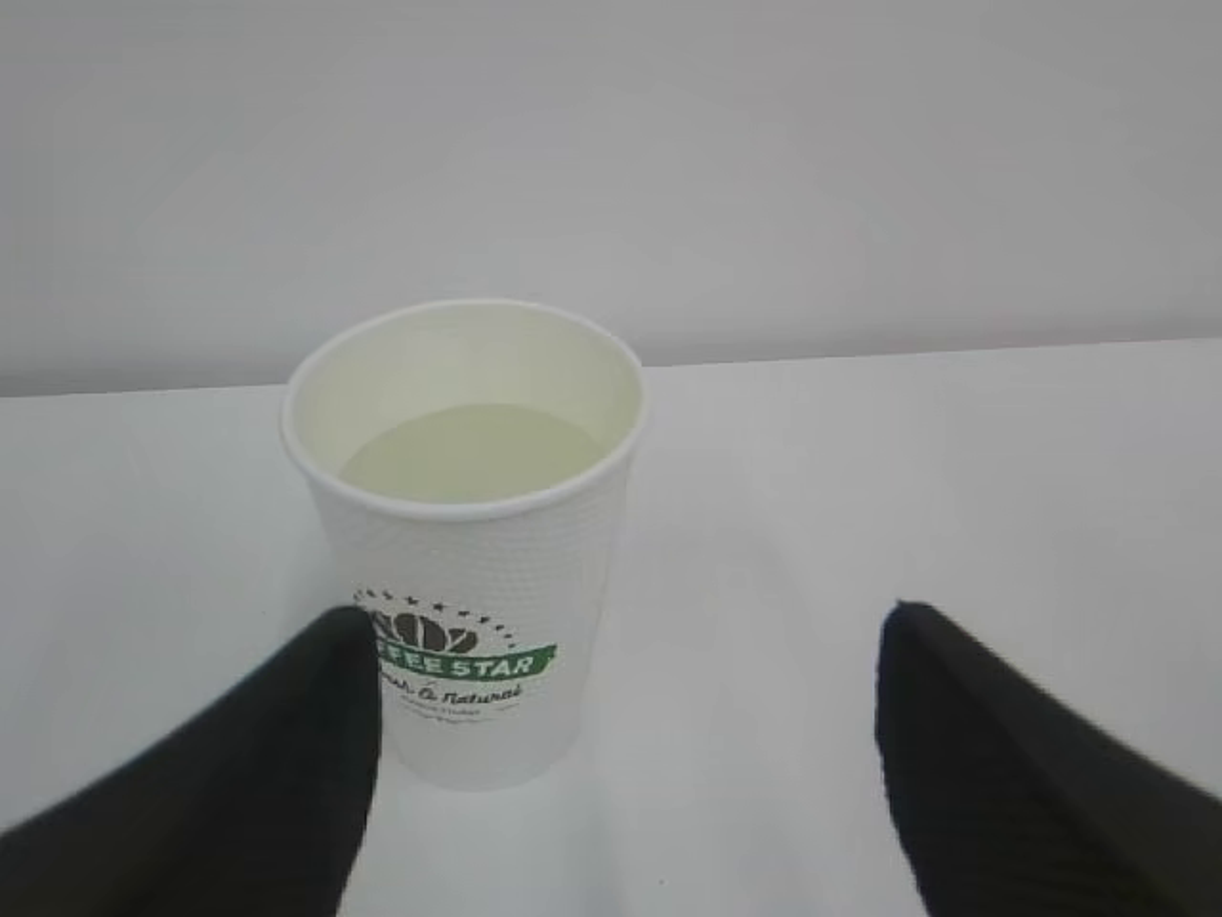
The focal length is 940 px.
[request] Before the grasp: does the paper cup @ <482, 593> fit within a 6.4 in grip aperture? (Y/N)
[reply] Y.
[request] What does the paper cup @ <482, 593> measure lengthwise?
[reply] About 4.9 in.
